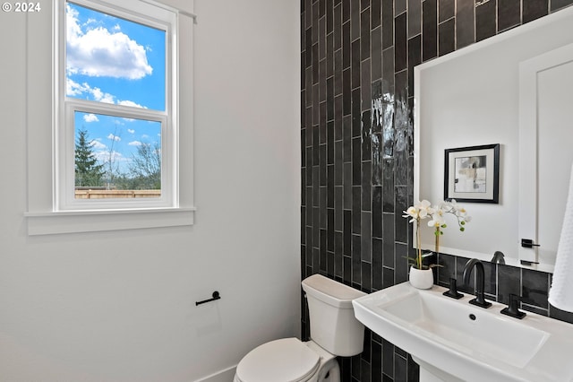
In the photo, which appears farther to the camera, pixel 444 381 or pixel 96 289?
pixel 96 289

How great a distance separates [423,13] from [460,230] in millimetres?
1025

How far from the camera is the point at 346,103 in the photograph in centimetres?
174

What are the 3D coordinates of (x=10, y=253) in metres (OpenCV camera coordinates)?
(-1.20, 0.27, 1.22)

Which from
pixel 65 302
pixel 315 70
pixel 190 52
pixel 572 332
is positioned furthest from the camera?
pixel 315 70

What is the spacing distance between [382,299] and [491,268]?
46cm

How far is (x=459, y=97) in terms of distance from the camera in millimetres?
1265

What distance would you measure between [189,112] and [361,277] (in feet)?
4.58

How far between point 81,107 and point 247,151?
919 mm

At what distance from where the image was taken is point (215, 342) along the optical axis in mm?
1747

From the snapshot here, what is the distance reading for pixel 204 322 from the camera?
1709mm

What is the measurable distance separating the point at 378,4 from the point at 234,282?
1.83m

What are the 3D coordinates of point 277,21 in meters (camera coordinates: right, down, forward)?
(-0.06, -1.21, 2.01)

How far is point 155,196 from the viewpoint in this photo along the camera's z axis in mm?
1676

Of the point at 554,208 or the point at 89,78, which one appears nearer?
the point at 554,208

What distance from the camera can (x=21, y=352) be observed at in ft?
4.08

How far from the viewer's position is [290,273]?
2094mm

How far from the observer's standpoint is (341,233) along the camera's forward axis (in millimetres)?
1786

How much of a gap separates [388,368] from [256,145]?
1509 mm

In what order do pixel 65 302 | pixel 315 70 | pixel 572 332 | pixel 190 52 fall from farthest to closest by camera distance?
pixel 315 70, pixel 190 52, pixel 65 302, pixel 572 332

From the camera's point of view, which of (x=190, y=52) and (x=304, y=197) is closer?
(x=190, y=52)

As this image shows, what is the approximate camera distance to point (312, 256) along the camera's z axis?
2041 mm

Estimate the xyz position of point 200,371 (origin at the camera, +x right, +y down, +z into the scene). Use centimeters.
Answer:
(-52, 109, 169)
